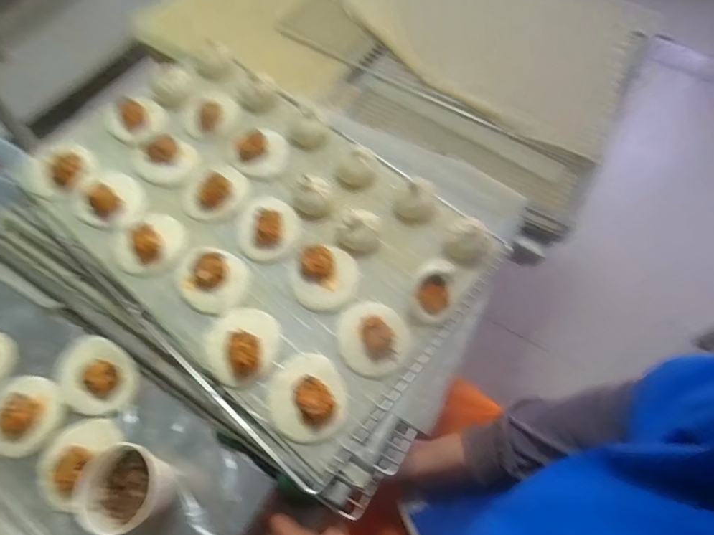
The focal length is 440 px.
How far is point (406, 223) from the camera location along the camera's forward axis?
1.947 ft

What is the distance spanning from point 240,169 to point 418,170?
263mm

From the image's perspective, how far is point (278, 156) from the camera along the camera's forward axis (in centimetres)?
64.5

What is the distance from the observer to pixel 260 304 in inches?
21.04

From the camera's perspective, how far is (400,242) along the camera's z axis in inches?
23.11

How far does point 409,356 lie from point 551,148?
1.308 feet

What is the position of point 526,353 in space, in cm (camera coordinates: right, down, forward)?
(59.8, 30.5, 155.4)

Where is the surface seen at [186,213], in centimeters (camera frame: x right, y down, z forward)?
(-22.8, -7.2, 57.9)

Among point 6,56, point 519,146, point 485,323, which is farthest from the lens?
point 6,56

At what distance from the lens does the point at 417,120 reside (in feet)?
2.394

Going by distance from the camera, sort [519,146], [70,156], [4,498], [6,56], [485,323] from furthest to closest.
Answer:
[6,56] > [485,323] > [519,146] > [70,156] > [4,498]

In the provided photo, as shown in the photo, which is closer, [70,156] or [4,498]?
[4,498]

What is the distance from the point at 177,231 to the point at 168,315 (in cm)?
11.8

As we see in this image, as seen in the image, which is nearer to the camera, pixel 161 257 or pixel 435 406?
pixel 435 406

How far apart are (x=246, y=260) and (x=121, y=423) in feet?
0.785

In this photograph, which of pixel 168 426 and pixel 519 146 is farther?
pixel 519 146

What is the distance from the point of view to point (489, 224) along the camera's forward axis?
658mm

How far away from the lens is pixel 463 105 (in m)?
0.708

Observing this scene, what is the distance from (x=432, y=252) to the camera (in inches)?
22.86

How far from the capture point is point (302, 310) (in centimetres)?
53.2

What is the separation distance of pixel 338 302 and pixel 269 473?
209 millimetres

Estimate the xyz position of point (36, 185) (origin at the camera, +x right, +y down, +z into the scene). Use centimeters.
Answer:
(-43.3, -11.1, 58.4)

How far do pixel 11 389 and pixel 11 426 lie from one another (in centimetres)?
5.3
